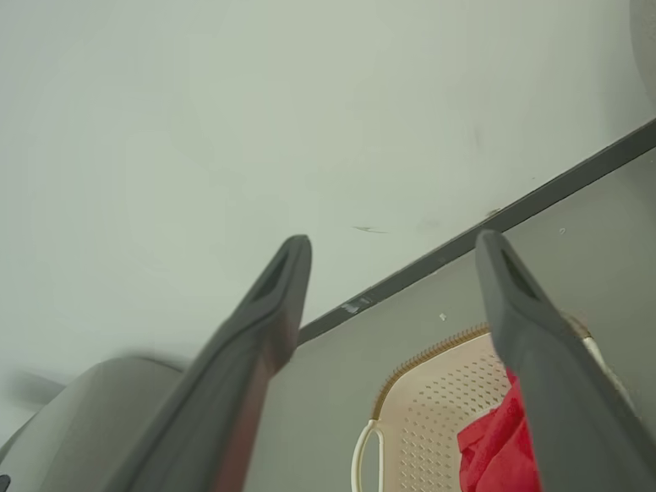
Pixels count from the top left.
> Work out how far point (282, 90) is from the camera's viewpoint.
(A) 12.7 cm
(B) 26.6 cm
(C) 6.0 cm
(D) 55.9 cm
D
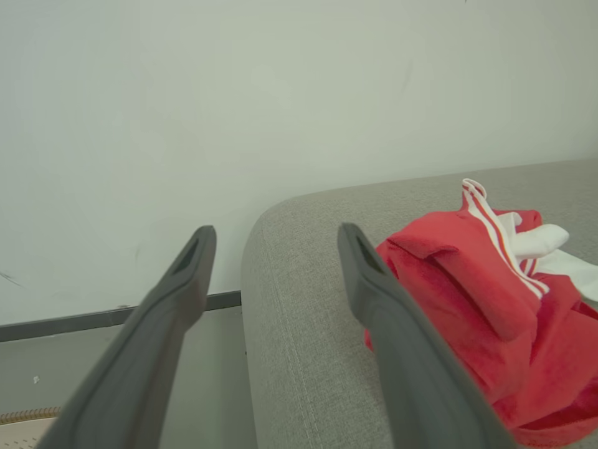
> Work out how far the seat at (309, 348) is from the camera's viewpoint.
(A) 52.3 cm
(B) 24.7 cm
B
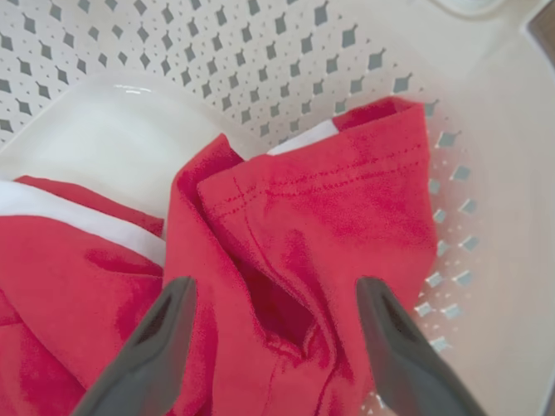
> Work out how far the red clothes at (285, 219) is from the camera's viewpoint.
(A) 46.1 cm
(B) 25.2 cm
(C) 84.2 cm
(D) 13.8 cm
D
